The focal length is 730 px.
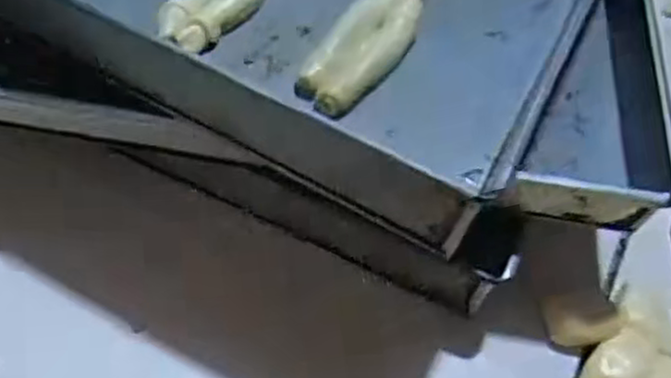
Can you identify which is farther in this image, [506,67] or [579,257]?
[579,257]

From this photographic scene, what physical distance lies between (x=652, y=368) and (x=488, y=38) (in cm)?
22.0

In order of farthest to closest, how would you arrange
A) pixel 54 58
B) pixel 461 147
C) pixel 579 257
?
pixel 579 257, pixel 54 58, pixel 461 147

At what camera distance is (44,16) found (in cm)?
41.2

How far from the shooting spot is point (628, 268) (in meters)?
0.488

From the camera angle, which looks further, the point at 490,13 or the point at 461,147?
the point at 490,13

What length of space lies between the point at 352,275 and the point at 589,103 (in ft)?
0.610

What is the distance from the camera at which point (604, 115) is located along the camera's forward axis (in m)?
0.468

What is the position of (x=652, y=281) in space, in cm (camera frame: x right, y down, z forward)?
(20.5, 6.0, 48.2)

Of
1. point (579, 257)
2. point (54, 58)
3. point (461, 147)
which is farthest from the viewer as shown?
point (579, 257)

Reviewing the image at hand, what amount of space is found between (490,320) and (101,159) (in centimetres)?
25.6

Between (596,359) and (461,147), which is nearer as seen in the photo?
(461,147)

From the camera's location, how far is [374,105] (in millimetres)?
408

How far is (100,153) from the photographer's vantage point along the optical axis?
43.8cm

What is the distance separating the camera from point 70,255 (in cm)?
43.6

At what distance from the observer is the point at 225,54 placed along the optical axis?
1.327ft

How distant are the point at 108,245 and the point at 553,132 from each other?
0.285m

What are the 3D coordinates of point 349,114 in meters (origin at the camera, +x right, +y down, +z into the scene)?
(0.007, -0.041, 0.402)

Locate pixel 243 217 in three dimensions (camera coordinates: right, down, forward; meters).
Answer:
(-0.058, 0.018, 0.453)

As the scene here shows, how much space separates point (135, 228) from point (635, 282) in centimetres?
32.2

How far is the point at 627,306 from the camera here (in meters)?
0.469

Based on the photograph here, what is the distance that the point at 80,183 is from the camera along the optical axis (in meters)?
0.438

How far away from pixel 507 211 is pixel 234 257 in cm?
17.0
